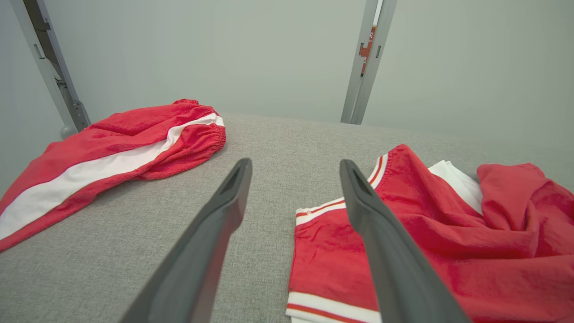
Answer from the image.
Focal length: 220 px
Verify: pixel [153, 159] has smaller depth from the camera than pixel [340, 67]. Yes
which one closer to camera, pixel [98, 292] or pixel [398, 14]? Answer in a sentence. Pixel [98, 292] is closest.
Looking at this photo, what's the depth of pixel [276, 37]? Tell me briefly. Estimated at 25.4 inches.
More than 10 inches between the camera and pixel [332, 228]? No
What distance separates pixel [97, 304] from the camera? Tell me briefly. Depth: 6.2 inches.
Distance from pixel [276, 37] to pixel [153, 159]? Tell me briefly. Somewhere around 21.0 inches.
